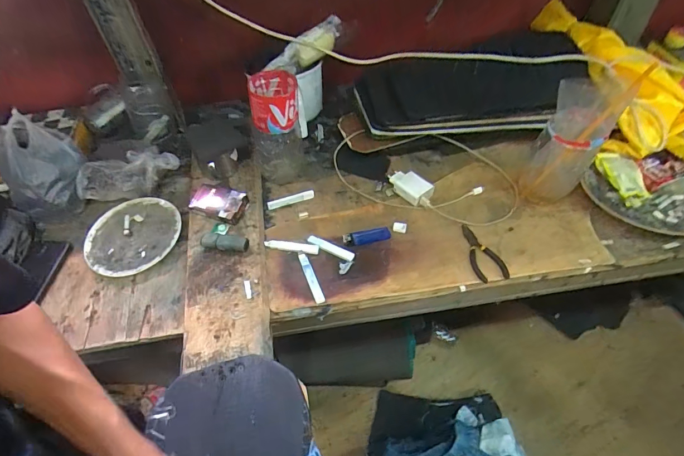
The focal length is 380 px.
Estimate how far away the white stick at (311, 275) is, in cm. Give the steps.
Edges: (301, 253), (321, 304)
Actual span: about 8.8 cm
Span in pixels = sqrt((321 - 301)^2 + (304 - 253)^2) = 55 px
Depth = focal length * actual span / span in pixels = 380 * 8.8 / 55 = 60.8 cm
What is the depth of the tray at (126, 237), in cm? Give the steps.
Edges: (85, 262), (179, 212)
Actual span: about 19.6 cm
Span in pixels = sqrt((179 - 85)^2 + (262 - 212)^2) = 106 px
Depth = focal length * actual span / span in pixels = 380 * 19.6 / 106 = 70.3 cm
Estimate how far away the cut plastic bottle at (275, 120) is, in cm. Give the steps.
Edges: (270, 70), (281, 184)
Actual span: about 21.7 cm
Span in pixels = sqrt((281 - 270)^2 + (184 - 70)^2) = 115 px
Depth = focal length * actual span / span in pixels = 380 * 21.7 / 115 = 71.7 cm
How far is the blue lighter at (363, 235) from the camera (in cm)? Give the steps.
Edges: (343, 241), (391, 232)
Actual span: about 8.4 cm
Span in pixels = sqrt((391 - 343)^2 + (241 - 232)^2) = 49 px
Depth = focal length * actual span / span in pixels = 380 * 8.4 / 49 = 65.1 cm
